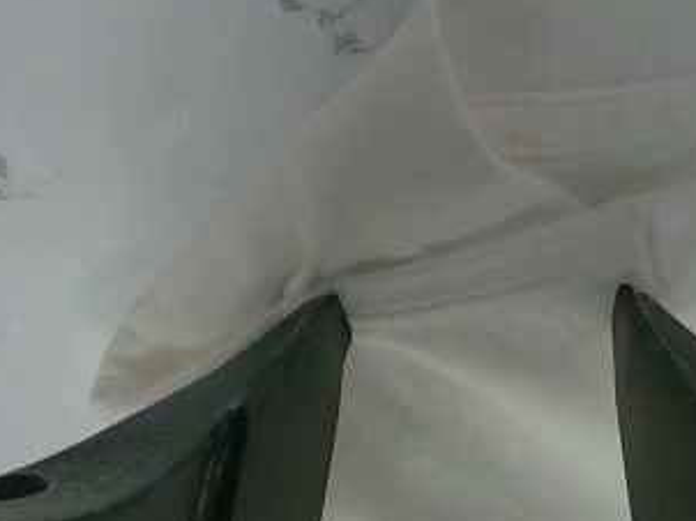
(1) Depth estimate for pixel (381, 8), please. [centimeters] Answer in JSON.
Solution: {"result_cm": 13.1}
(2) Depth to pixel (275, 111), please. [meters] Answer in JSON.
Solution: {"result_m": 0.139}
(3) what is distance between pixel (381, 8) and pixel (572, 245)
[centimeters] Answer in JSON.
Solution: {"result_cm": 4.9}
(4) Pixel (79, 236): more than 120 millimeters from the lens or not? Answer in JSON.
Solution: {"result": true}
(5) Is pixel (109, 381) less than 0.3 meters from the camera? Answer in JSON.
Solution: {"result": true}
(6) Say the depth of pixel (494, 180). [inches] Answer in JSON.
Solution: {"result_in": 5.5}
